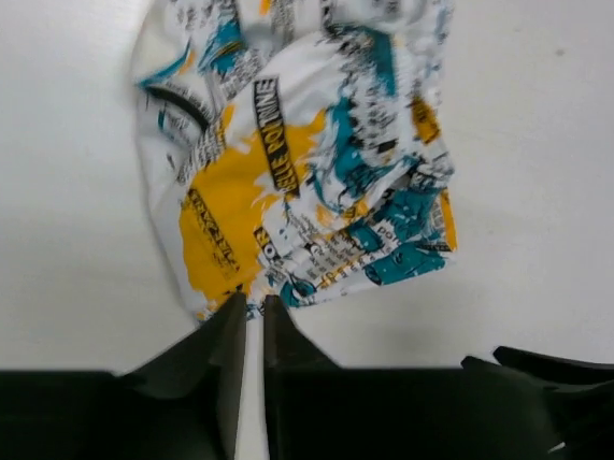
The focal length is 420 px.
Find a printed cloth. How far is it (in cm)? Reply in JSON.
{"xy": [298, 166], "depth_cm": 31.0}
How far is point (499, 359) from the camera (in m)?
0.340
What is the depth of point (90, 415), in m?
0.049
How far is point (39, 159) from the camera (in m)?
0.306
